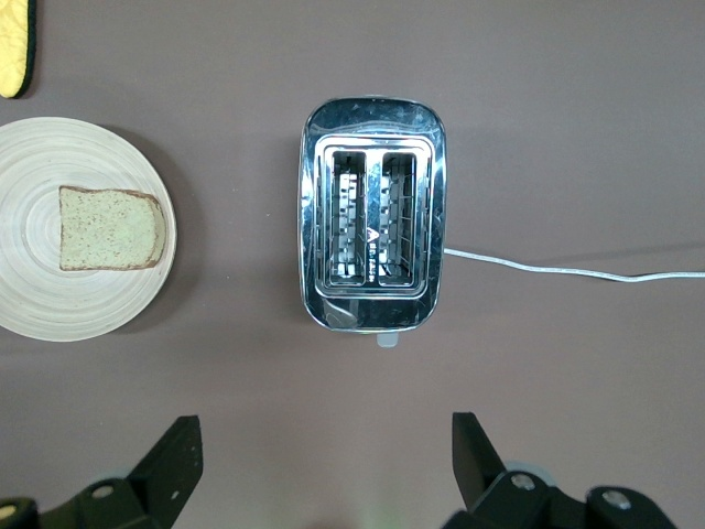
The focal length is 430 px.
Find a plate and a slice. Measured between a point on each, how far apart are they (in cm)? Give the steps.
Plate: pixel (50, 303), depth: about 61.3 cm
Slice: pixel (114, 228), depth: about 59.6 cm
Difference across the image: about 14.9 cm
Depth difference = 61.3 - 59.6 = 1.7 cm
Distance = sqrt(difference across the image^2 + depth difference^2) = sqrt(14.9^2 + 1.7^2) = 15.0 cm
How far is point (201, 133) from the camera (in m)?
0.605
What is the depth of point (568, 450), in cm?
68.8
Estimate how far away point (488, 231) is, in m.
0.634
